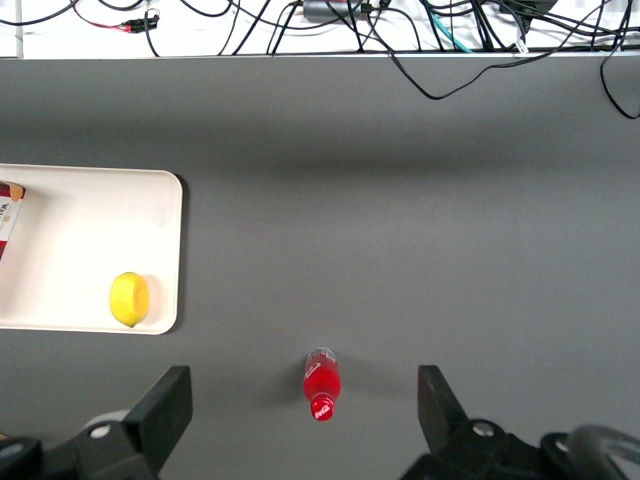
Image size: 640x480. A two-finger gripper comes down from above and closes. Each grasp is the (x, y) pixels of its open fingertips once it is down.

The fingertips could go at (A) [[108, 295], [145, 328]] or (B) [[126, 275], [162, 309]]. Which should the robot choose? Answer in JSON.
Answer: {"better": "A", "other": "slips"}

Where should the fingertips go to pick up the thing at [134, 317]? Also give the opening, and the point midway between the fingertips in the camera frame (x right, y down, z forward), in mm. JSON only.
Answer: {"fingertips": [[106, 297], [157, 300]], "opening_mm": 81, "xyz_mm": [-309, 94, 614]}

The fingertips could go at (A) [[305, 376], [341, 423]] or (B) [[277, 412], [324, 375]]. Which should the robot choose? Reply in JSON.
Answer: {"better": "A", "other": "slips"}

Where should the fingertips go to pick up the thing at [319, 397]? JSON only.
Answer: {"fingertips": [[300, 397], [340, 394]]}

